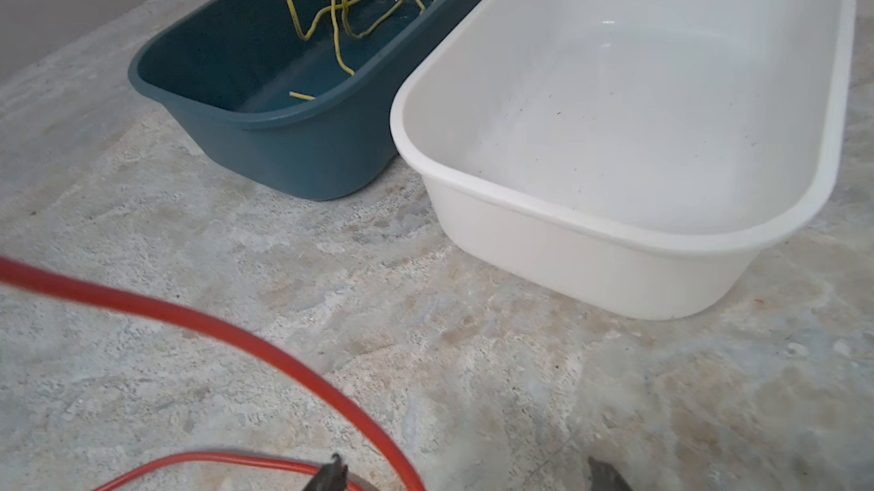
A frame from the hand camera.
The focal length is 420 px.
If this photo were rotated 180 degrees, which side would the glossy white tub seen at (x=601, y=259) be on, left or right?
left
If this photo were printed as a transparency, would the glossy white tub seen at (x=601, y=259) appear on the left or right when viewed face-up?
right
